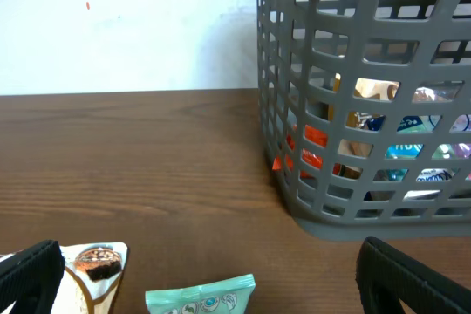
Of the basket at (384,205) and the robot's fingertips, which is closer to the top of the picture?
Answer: the basket at (384,205)
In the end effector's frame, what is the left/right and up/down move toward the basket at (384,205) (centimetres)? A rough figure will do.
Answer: 16 right; 7 down
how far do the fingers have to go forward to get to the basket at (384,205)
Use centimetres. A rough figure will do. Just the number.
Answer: 12
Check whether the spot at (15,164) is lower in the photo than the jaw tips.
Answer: no
